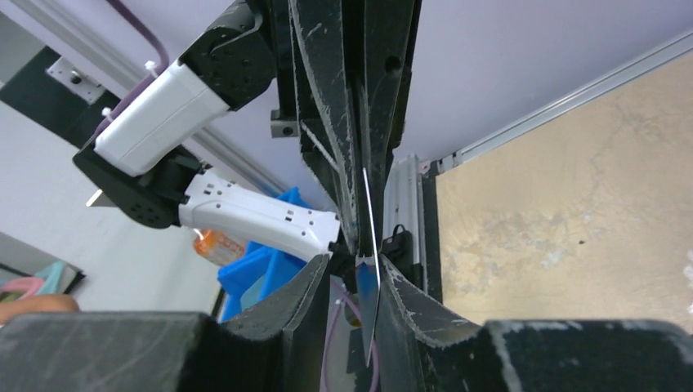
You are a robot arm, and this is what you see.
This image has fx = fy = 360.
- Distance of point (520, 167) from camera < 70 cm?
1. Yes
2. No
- 1
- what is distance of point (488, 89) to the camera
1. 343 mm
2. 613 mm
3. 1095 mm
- 2
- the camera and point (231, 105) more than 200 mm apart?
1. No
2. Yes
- 2
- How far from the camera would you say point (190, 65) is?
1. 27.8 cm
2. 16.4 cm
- 1
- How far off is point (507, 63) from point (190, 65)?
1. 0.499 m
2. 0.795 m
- 1
